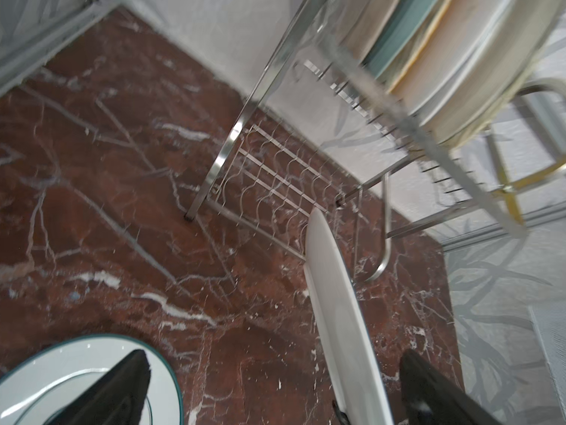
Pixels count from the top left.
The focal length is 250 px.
Estimate the left/right move needed to align the gripper with the plate at x=30, y=395. Report lengths in m. Just the number. Use signs: + is right. -0.245
Looking at the image, does the rack leg at x=304, y=19 sit to the right of the end effector? Return a boolean. True
How far ahead, along the approach direction, is the plate at x=30, y=395 from the gripper fingers in m? Just the number. 0.095
What distance along the pointing axis separates the jaws from the rack leg at x=304, y=19 in m? Just the number. 0.216
